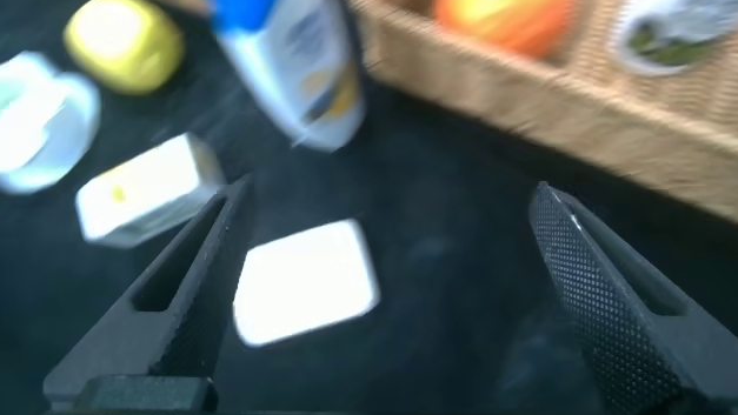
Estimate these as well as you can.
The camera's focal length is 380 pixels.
From the camera's point of view, is the surface at 656,173 more than 40 cm away? True or false? -> false
From the camera's point of view, is the surface at 197,161 more than 20 cm away? True or false? -> true
From the camera's point of view, is the surface at 21,400 more than 40 cm away? True or false? -> false
From the camera's point of view, is the surface at 602,183 more than 20 cm away? True or false? -> true
From the camera's point of view, is the surface at 433,250 more than 40 cm away? True or false? -> false
From the camera's point of view, is the surface at 377,227 more than 50 cm away? True or false? -> false
